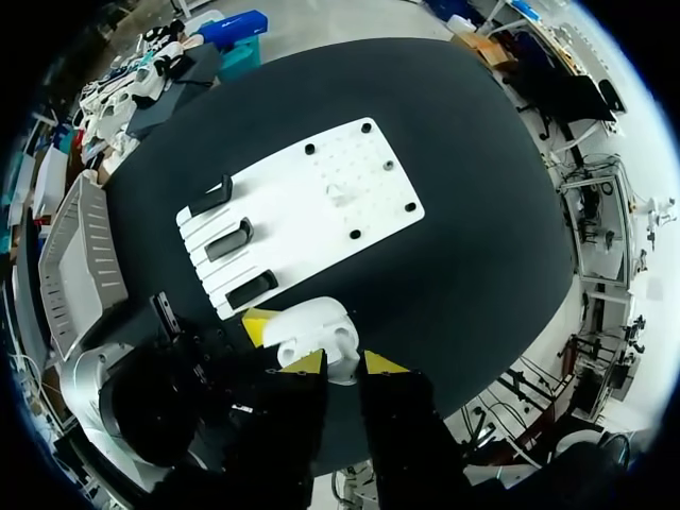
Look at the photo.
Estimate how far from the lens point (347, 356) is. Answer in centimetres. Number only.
10.9
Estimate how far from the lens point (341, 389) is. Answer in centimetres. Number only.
28.8
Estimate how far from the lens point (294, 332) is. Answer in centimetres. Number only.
11.3
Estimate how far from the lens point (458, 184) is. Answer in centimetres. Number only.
28.7
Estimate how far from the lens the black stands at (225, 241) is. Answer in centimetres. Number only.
22.3
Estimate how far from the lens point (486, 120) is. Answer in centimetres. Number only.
28.9
